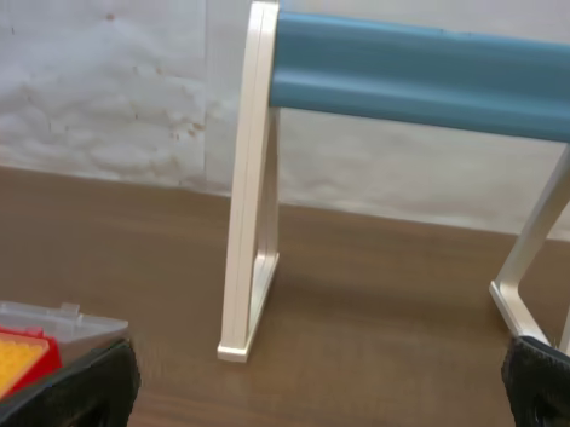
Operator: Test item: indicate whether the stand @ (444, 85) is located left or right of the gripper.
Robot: right
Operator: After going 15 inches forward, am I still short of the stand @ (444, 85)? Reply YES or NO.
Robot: NO.
